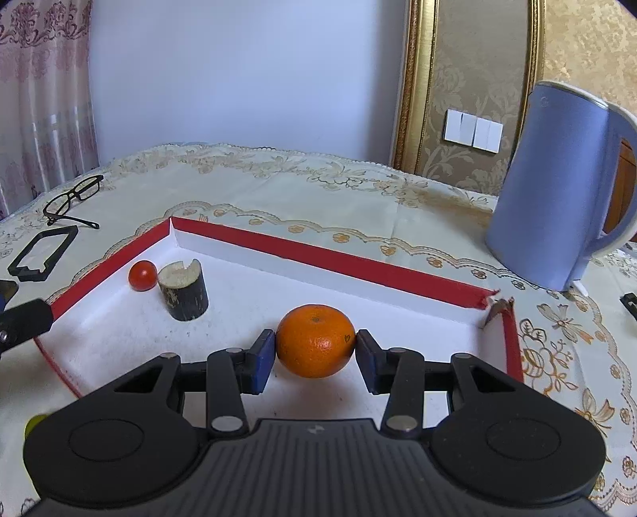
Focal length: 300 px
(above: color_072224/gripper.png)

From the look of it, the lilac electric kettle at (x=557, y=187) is 8.9 inches from the camera.
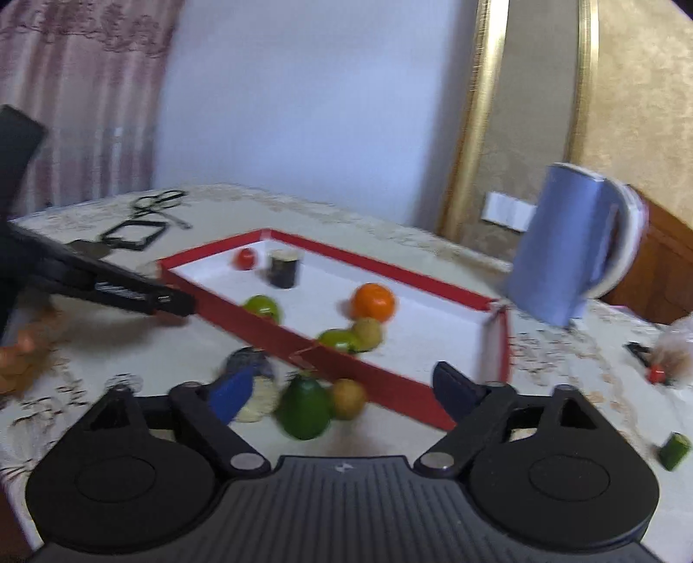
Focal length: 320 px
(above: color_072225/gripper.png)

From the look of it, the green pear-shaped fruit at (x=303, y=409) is 6.6 inches from the camera.
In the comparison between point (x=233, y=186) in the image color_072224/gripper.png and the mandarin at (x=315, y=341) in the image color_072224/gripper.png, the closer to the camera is the mandarin at (x=315, y=341) in the image color_072224/gripper.png.
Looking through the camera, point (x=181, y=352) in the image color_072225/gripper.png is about 8.7 inches away.
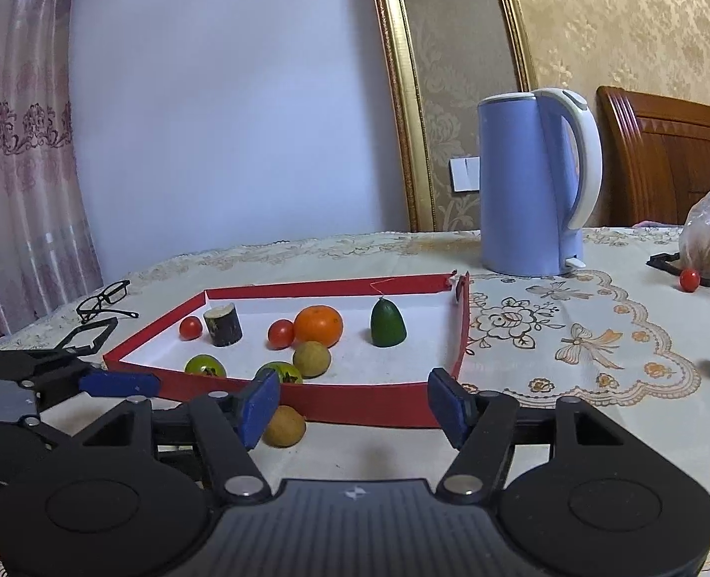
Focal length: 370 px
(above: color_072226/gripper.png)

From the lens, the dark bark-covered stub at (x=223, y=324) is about 14.0 inches away.
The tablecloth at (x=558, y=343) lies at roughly 10.8 inches from the camera.
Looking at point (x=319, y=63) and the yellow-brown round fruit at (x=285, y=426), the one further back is point (x=319, y=63).
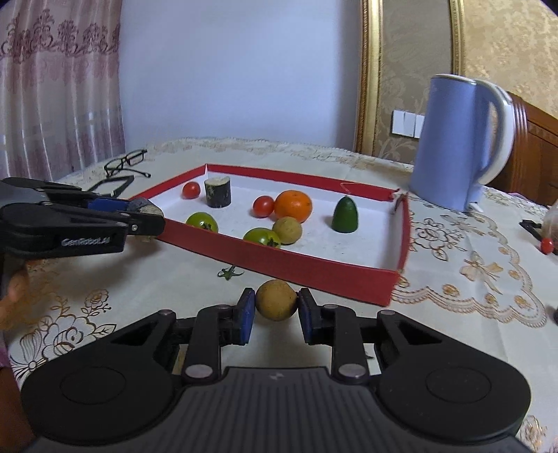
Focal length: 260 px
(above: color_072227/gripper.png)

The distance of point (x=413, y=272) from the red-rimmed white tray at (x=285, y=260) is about 5.2 inches.
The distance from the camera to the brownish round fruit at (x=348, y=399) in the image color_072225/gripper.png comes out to 7.4 inches.
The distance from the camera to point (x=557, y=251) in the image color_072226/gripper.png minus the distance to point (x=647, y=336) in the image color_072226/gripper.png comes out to 6.4 inches.
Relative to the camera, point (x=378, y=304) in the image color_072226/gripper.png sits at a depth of 12.7 inches.
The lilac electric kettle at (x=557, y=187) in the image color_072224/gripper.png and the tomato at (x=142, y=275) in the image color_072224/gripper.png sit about 16.2 inches from each other.
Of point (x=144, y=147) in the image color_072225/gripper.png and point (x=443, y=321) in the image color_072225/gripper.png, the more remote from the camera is point (x=144, y=147) in the image color_072225/gripper.png.
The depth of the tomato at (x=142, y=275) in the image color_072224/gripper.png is 8.9 inches.
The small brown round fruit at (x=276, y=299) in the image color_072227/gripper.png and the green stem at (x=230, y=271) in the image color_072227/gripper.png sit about 4.0 inches from each other.
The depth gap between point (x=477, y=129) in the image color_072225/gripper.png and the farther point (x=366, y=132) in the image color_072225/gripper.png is 7.1 inches.
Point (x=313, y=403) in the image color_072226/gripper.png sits 8.7 inches from the camera.
